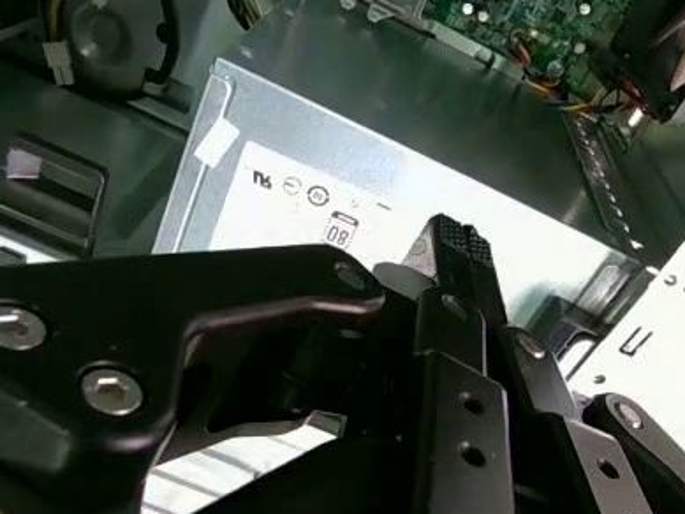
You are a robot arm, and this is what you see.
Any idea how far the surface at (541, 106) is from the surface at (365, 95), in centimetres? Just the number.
12
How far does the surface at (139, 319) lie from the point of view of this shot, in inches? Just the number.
3
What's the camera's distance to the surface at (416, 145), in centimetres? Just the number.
21
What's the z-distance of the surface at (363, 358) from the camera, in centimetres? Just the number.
11
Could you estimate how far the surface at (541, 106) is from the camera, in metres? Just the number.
0.31
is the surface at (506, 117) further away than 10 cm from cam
Yes
